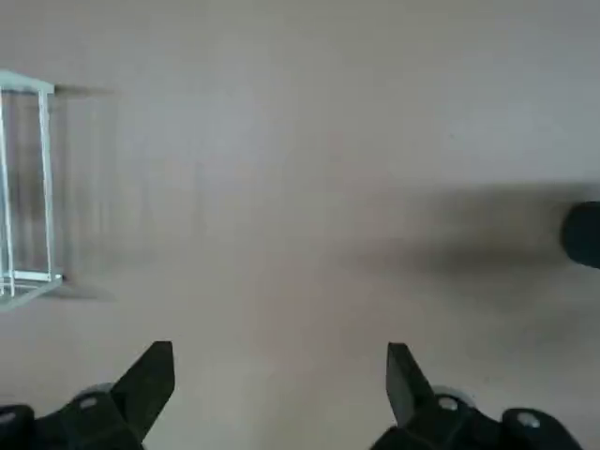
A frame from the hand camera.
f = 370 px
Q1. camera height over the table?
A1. approximately 0.552 meters

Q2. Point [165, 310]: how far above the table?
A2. approximately 0.000 meters

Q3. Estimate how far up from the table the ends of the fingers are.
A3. approximately 0.408 meters

